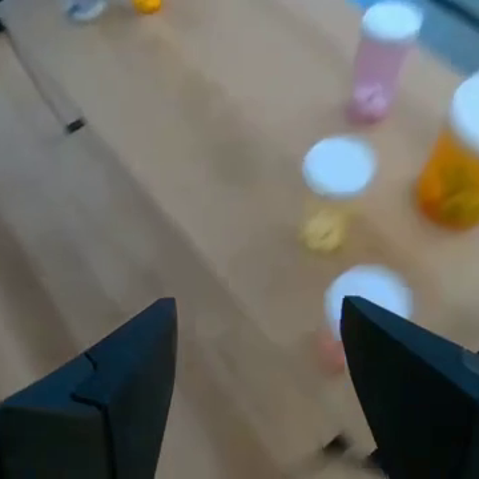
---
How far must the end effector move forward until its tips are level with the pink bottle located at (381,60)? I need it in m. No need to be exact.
0.13
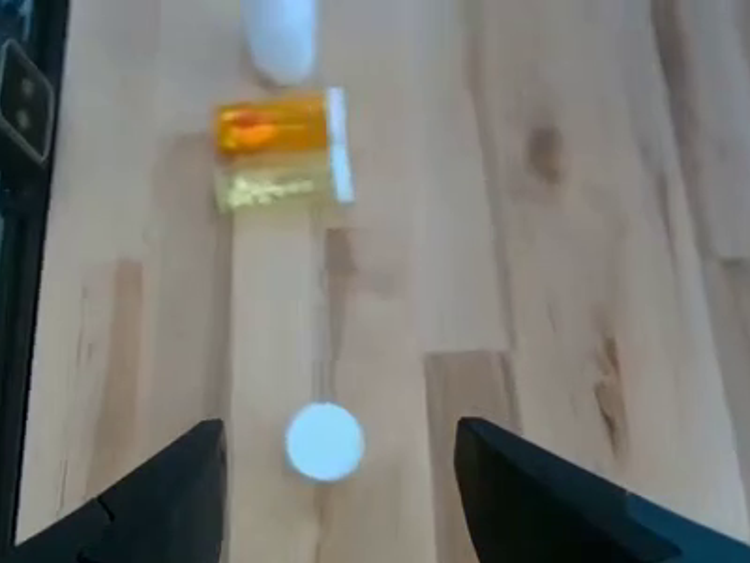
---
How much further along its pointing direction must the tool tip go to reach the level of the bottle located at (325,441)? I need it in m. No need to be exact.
0.09
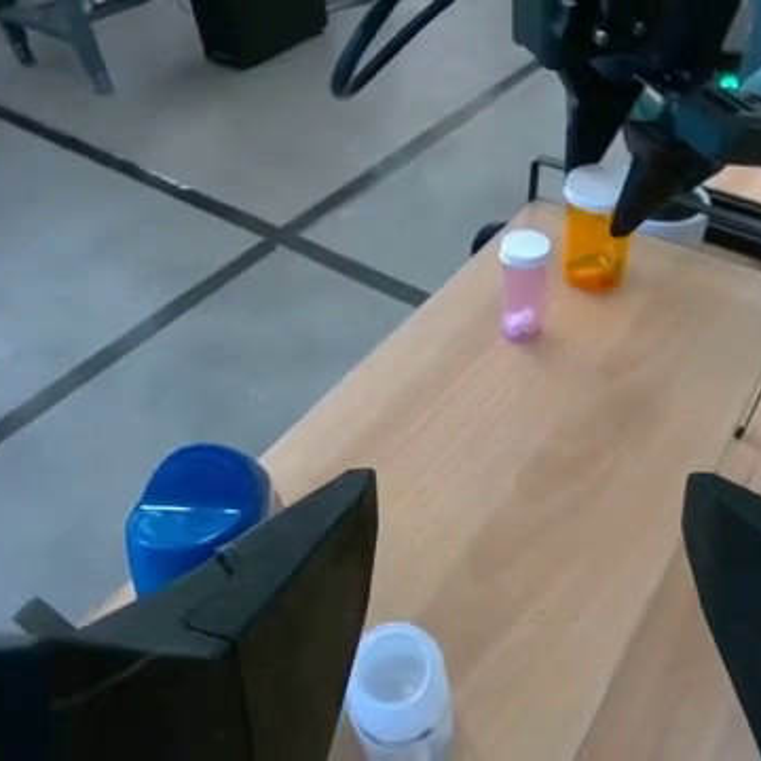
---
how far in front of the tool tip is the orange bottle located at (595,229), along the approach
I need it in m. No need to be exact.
0.32
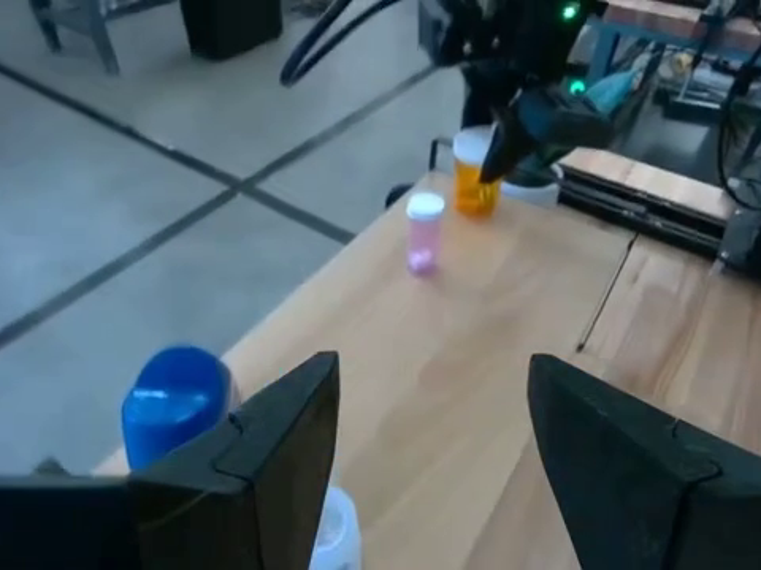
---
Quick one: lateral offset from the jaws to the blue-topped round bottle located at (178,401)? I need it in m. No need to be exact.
left by 0.10
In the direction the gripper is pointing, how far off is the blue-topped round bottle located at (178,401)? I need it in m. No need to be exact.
0.09
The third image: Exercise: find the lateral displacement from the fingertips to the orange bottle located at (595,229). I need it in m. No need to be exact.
right by 0.06
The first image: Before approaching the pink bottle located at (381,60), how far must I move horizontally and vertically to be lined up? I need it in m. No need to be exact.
right by 0.06 / up by 0.06
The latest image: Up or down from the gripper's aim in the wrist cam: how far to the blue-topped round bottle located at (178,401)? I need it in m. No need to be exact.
down by 0.06
